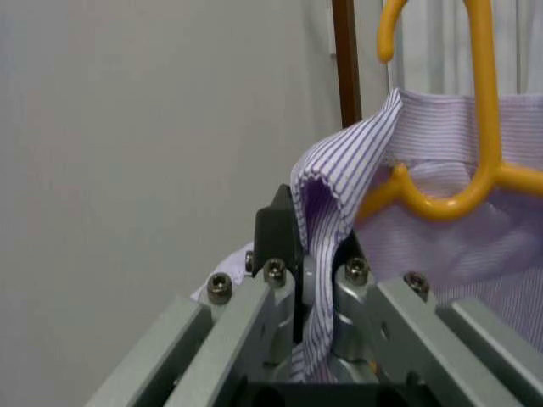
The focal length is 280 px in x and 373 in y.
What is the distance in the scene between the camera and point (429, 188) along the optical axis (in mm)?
163

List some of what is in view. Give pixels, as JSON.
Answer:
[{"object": "yellow hanger", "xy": [488, 127]}, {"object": "striped fabric", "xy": [327, 246]}]

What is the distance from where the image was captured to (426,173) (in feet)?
0.54

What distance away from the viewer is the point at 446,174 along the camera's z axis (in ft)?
0.54

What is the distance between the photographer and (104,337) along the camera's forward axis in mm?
568
